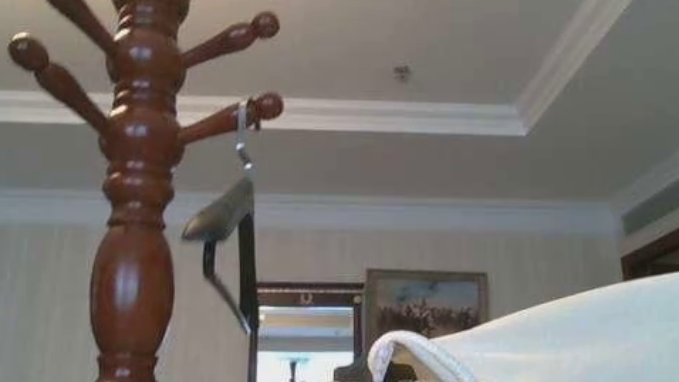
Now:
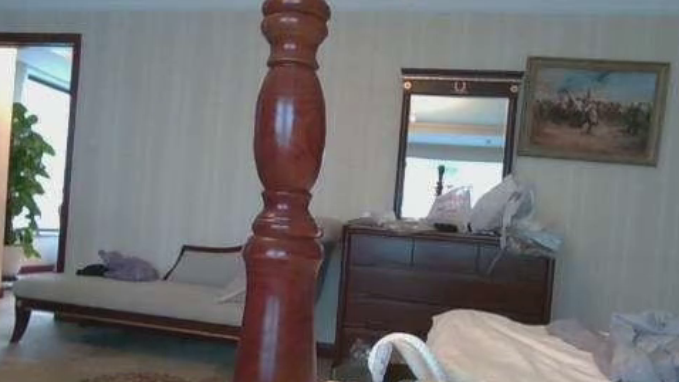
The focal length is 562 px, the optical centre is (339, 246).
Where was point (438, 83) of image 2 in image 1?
[285, 295]
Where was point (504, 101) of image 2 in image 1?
[349, 311]
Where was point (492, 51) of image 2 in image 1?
[333, 265]
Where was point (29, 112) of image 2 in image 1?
out of view
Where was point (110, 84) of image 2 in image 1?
out of view
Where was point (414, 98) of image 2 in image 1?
[262, 311]
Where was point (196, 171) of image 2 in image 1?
out of view
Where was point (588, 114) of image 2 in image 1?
[426, 319]
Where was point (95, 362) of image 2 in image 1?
out of view
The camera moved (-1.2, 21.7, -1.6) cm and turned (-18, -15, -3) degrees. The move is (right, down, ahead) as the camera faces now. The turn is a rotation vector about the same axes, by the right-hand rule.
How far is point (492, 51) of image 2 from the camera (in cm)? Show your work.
Same point in image 1: (333, 265)
Lens distortion: small
With the camera's turn undone = (333, 265) rotated by (18, 15, 3) degrees = (491, 85)
Shift in y = 85 - 51 = 34 px
Pixels from centre = 85 - 246 = -161 px
Depth = (focal length * move down - pixels from centre * move ahead) / shift = (562 * 21.7 - (-161) * (-1.6)) / 34 = (12195.4 - 257.6) / 34 = 11937.8 / 34 = 351.1 cm
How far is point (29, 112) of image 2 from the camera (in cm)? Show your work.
Same point in image 1: out of view, so can't triangulate
Estimated depth: about 474.0 cm
